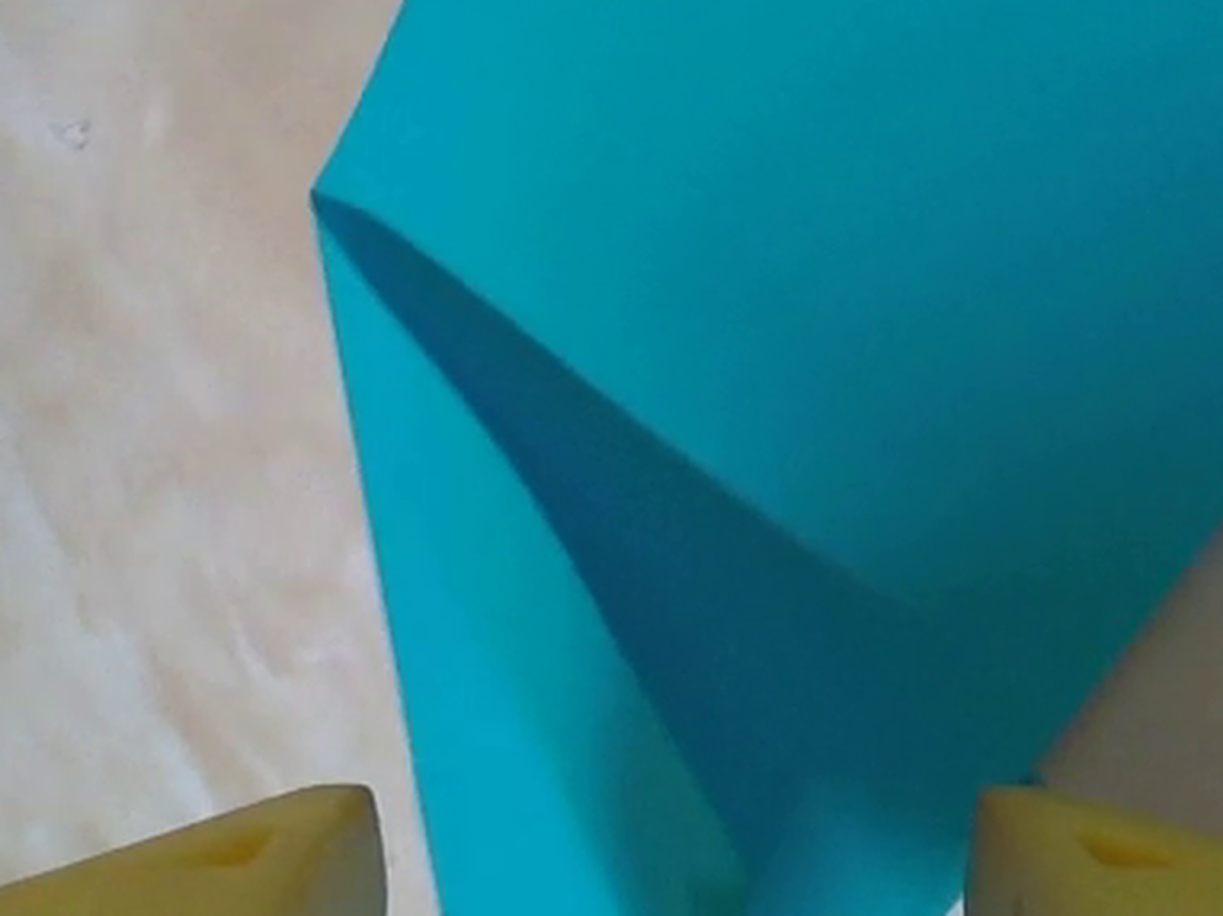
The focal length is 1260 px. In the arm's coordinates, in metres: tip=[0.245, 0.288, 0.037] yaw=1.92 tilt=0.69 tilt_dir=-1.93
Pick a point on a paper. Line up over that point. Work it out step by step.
Paper: pixel (971, 24)
Spot straight below the gripper: (827, 754)
Offset right in the picture ~ 0.013 m
Offset up in the picture ~ 0.064 m
Picture right, in the arm's axes = (cos(yaw), sin(yaw)) = (cos(1.92), sin(1.92)) = (-0.342, 0.940)
Picture up, in the arm's axes = (-sin(yaw), cos(yaw)) = (-0.940, -0.342)
Move = offset right * picture right + offset up * picture up = 0.013 * (-0.342, 0.940) + 0.064 * (-0.940, -0.342) = (-0.065, -0.010) m
Target = tip + move = (0.245, 0.288) + (-0.065, -0.010) = (0.180, 0.278) m
Length of the move = sqrt((-0.065)**2 + (-0.010)**2) = 0.066 m
Lined up before the move (within 0.02 m)? 0.066 >= 0.02, so no
